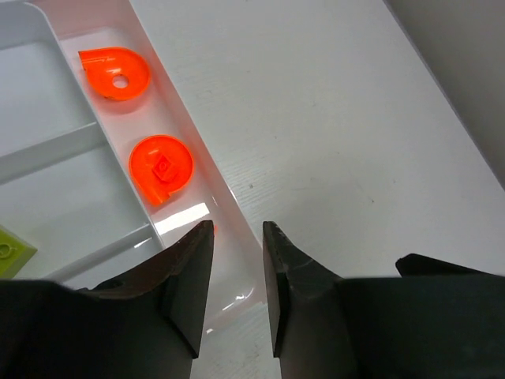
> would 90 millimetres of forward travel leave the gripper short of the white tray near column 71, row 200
No
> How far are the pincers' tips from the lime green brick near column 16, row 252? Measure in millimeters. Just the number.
146
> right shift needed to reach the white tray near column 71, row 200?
No
